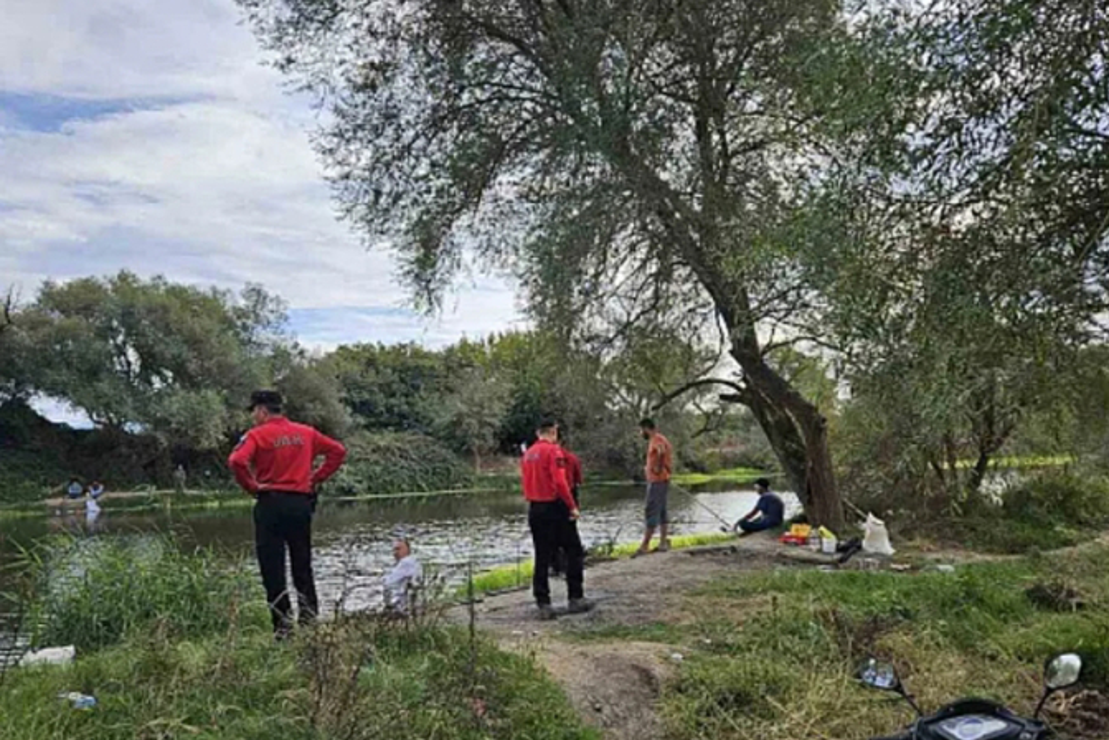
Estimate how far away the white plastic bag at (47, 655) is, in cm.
541.4
